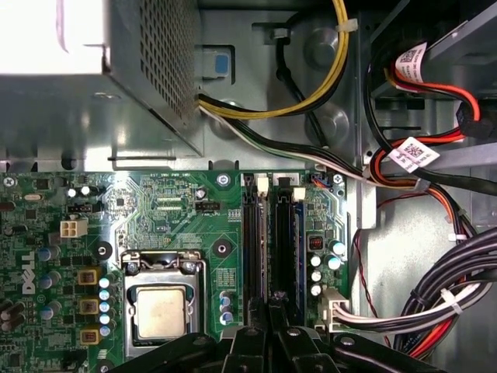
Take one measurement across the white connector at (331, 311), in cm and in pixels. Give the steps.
Actual size ≈ 2.4 cm
Edges: (329, 332), (335, 289)
Size in pixels = √((335 − 329)² + (332 − 289)²) = 43 px
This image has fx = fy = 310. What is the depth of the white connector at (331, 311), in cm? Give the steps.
Depth = focal length × actual size / size in pixels = 310 × 2.4 / 43 = 17.3 cm
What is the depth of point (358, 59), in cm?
20.4
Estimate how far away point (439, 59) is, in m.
0.14
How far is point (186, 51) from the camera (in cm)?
14.1
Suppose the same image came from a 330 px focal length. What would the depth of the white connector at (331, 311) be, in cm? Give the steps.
Depth = focal length × actual size / size in pixels = 330 × 2.4 / 43 = 18.4 cm
